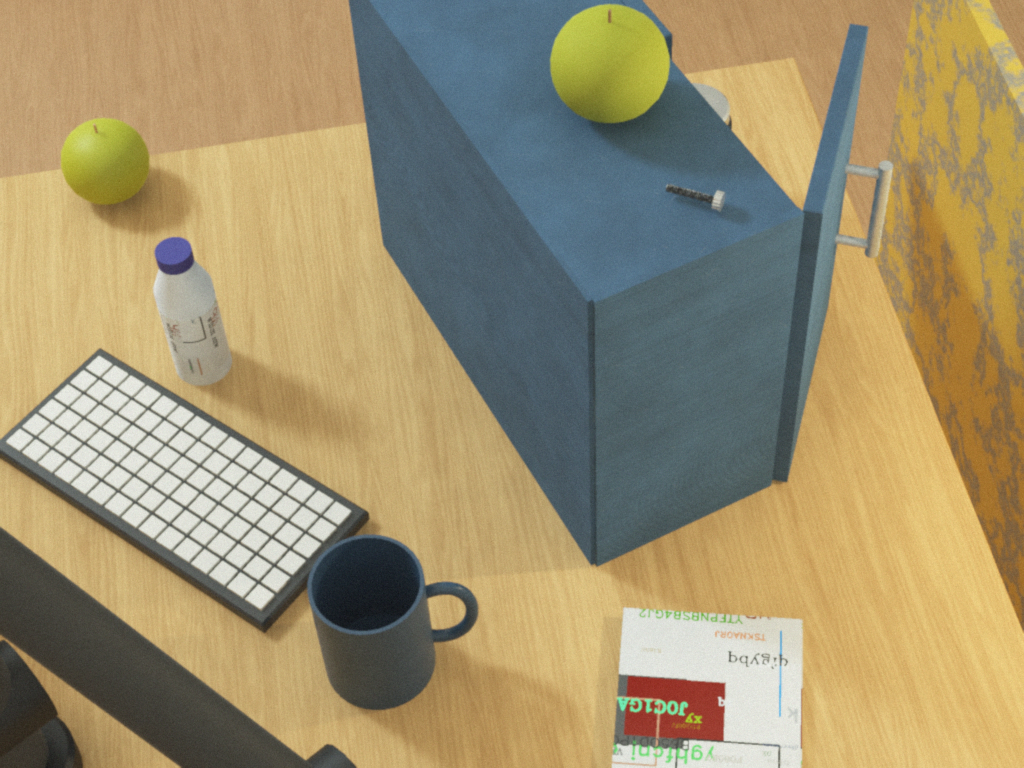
Operator: Please tell me the depth of the bolt at (700,196) as seen from the camera.
Robot: ~1.26 m
Operator: Find the distance between the point at (609,466) and the camera.
Robot: ~1.37 m
Operator: From the viewpoint of this shot, is the mug at (373,600) under 0.6 m away? Yes or no?
Robot: No
